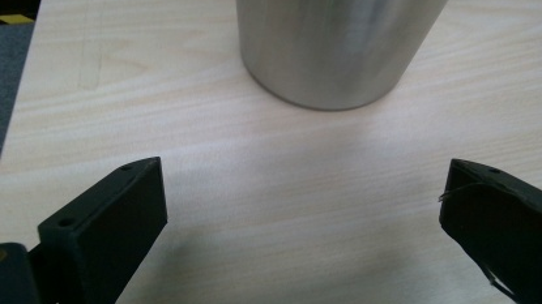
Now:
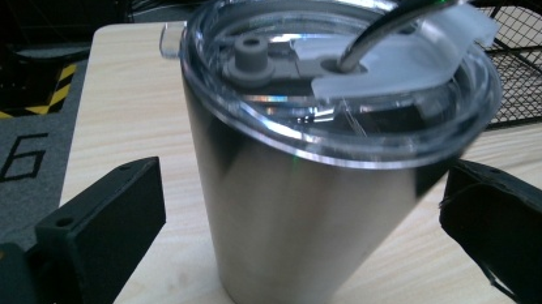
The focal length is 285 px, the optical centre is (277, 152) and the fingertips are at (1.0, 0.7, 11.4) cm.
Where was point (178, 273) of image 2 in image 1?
[190, 58]
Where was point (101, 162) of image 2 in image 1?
out of view
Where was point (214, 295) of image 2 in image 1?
[237, 81]
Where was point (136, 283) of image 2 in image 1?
[137, 65]
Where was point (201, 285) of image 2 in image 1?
[220, 70]
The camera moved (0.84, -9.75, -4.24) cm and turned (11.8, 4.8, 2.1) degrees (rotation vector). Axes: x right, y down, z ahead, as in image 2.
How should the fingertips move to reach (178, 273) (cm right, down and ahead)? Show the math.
Same point in image 1: (190, 58)
Lens distortion: small
Corrected for the turn = (190, 58) rotated by (-11.8, -4.8, -2.1) degrees = (165, 122)
Shift in y = 122 - 273 = -151 px
Pixels from centre = 122 - 152 = -30 px
Depth = (focal length * move down - pixels from centre * move ahead) / shift = (285 * (-9.75) - (-30) * (-4.24)) / (-151) = (-2778.75 - 127.2) / (-151) = -2905.95 / (-151) = 19.2 cm
Right of the camera = (x - centre x) * depth / focal length = (178 - 277) * 19.2 / 285 = -6.7 cm
Down from the camera = (y - centre y) * depth / focal length = (273 - 152) * 19.2 / 285 = 8.2 cm
Offset = (right, down, depth) - fingertips = (-6.7, 8.2, 19.2) - (1.0, 0.7, 11.4) = (-7.7, 7.5, 7.8) cm
Would the fingertips close on that exact spot? no
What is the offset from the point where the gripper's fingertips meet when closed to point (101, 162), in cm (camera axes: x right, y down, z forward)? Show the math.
Same point in image 1: out of view, so can't triangulate
Estimated depth: about 24.5 cm
Right of the camera: about -15.3 cm
Down from the camera: about 0.8 cm
Offset = (right, down, depth) - fingertips = (-15.3, 0.8, 24.5) - (1.0, 0.7, 11.4) = (-16.3, 0.1, 13.1) cm
Would the fingertips close on that exact spot? no
